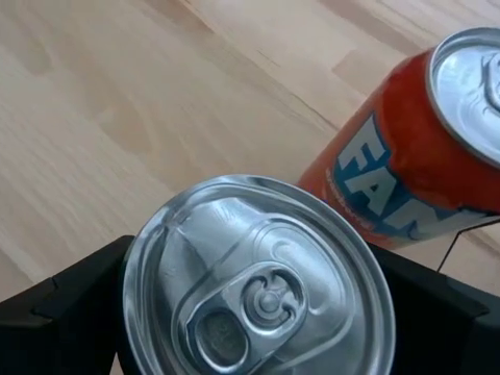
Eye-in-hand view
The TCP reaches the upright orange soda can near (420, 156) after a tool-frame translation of 0.056 m right, 0.029 m up and 0.006 m forward.
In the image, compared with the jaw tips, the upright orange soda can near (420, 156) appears higher.
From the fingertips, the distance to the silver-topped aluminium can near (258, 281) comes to 0.042 m.
